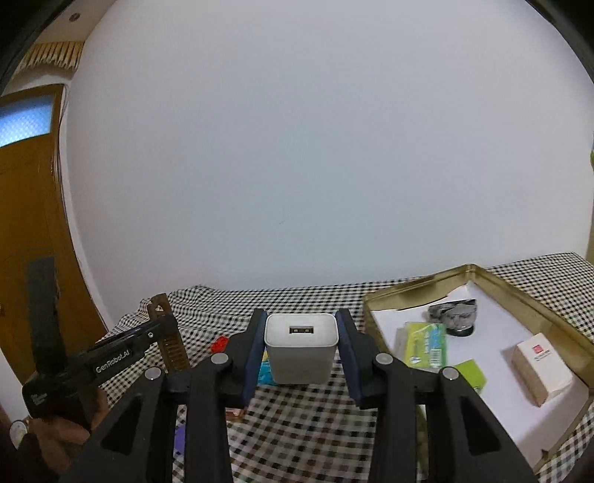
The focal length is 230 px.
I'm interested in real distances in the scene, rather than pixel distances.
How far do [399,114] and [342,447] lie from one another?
471mm

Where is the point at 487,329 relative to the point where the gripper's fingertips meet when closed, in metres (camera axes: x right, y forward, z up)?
(0.205, 0.051, -0.047)

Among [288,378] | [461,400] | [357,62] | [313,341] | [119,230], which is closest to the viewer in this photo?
[461,400]

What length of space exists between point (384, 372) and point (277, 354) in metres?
0.055

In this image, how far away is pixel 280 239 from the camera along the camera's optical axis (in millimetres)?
505

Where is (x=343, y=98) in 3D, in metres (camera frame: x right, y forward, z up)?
(0.079, 0.351, 0.289)

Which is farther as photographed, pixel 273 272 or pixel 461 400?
pixel 273 272

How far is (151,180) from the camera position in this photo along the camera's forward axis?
1.864 feet

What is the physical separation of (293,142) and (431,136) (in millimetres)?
268

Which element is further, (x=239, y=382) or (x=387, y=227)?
(x=387, y=227)

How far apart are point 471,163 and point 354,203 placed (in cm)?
25.3

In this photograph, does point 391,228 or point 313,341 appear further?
point 391,228

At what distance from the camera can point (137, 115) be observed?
1.560 feet

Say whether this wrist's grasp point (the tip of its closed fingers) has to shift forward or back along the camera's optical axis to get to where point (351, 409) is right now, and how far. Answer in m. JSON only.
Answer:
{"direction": "forward", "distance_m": 0.029}

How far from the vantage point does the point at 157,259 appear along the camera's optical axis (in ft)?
2.240

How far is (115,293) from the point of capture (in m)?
0.834

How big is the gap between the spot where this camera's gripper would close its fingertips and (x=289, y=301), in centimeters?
25.3

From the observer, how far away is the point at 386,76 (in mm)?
306

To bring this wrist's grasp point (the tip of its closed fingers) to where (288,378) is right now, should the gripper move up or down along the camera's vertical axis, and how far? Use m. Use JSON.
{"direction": "down", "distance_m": 0.037}

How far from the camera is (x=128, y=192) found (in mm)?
622

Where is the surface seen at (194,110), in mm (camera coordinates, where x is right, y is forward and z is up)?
(-260, 439, 352)

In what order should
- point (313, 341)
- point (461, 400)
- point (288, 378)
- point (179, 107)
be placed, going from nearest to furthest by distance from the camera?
1. point (461, 400)
2. point (313, 341)
3. point (288, 378)
4. point (179, 107)

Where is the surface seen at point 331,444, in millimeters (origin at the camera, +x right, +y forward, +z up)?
(24, 127, -144)

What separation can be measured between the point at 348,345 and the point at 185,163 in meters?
0.596

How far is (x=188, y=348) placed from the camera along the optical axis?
0.282 m

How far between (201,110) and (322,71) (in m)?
0.299

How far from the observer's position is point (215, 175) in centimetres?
49.9
